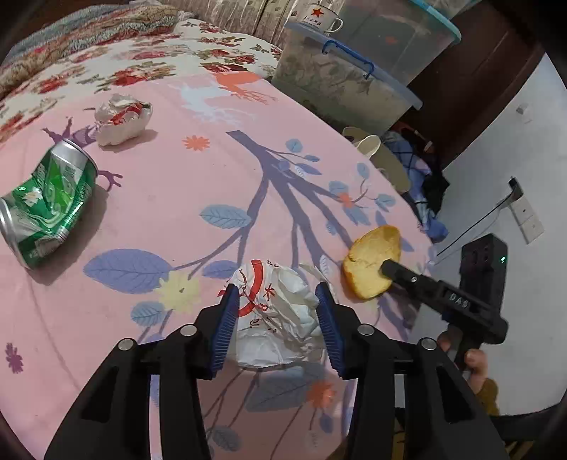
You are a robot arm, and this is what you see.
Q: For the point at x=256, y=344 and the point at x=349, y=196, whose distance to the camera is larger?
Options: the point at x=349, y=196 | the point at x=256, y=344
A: the point at x=349, y=196
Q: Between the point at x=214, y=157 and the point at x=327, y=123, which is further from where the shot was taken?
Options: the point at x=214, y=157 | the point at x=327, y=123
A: the point at x=327, y=123
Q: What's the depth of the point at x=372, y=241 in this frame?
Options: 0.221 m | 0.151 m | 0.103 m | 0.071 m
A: 0.221 m
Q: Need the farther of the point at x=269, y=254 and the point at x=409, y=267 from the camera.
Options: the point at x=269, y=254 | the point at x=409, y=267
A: the point at x=409, y=267
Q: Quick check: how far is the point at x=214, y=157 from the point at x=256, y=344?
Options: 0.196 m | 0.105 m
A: 0.196 m
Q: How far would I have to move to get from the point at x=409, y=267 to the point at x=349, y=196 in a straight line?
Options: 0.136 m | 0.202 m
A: 0.136 m
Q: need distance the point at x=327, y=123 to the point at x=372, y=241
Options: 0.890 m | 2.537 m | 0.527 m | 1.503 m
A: 0.527 m
